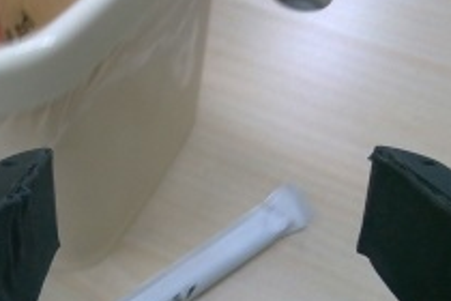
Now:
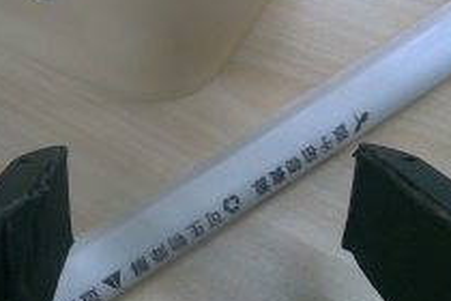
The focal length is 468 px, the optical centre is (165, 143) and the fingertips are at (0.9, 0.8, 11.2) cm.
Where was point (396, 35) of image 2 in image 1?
[225, 226]
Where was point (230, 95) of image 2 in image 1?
[118, 268]
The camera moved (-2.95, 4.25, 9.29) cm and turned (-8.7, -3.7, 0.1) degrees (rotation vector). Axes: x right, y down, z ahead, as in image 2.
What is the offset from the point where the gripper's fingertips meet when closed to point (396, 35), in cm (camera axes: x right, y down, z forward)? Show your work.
In image 1: (225, 226)
Lens distortion: small
Without the rotation = (225, 226) rotated by (8.7, 3.7, -0.1) degrees = (255, 154)
Disparity in x = 255 - 396 = -141 px
Pixels from centre = 255 - 165 = 90 px
Depth = (focal length · move right - pixels from centre · move ahead) / disparity = (468 · (-2.95) - 90 · 9.29) / (-141) = (-1380.6 - 836.1) / (-141) = -2216.7 / (-141) = 15.7 cm
Right of the camera = (x - centre x) · depth / focal length = (396 - 165) · 15.7 / 468 = 7.7 cm
Down from the camera = (y - centre y) · depth / focal length = (35 - 143) · 15.7 / 468 = -3.6 cm
Offset = (right, down, depth) - fingertips = (7.7, -3.6, 15.7) - (0.9, 0.8, 11.2) = (6.8, -4.4, 4.5) cm
Is that point where the fingertips would close? no
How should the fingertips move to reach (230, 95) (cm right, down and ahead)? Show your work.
In image 1: (118, 268)
Lens distortion: small
Without the rotation = (118, 268) rotated by (8.7, 3.7, -0.1) degrees = (149, 194)
Disparity in y = 194 - 95 = 99 px
Pixels from centre = 194 - 143 = 51 px
Depth = (focal length · move down - pixels from centre · move ahead) / disparity = (468 · 4.25 - 51 · 9.29) / 99 = (1989 - 473.79) / 99 = 1515.21 / 99 = 15.3 cm
Right of the camera = (x - centre x) · depth / focal length = (230 - 165) · 15.3 / 468 = 2.1 cm
Down from the camera = (y - centre y) · depth / focal length = (95 - 143) · 15.3 / 468 = -1.6 cm
Offset = (right, down, depth) - fingertips = (2.1, -1.6, 15.3) - (0.9, 0.8, 11.2) = (1.2, -2.4, 4.1) cm
Is that point where the fingertips would close? no
